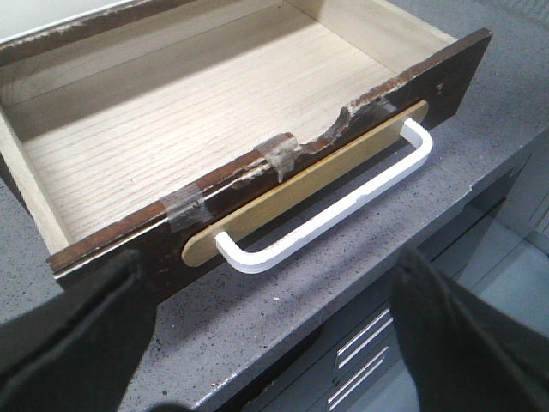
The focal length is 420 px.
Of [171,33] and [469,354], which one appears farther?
[171,33]

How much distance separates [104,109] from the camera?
14.03 inches

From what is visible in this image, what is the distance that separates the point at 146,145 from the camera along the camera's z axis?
34.5cm

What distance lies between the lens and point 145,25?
1.184 feet

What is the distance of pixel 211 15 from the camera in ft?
1.337

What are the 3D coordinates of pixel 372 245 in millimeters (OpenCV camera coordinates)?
(94, 57, 405)

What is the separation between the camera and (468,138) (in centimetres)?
49.0

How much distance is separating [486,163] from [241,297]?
30.3 cm

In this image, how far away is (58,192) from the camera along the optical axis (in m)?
0.302

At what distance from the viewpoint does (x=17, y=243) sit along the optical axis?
0.412 m

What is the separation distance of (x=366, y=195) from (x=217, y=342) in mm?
190

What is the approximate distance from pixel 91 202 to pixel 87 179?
25 mm

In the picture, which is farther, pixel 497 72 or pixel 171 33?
pixel 497 72

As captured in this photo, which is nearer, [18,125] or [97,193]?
[97,193]

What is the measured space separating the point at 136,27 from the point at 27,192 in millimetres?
193

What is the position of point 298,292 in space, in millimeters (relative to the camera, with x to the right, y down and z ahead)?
(20, 94, 375)

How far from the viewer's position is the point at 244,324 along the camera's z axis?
1.168ft
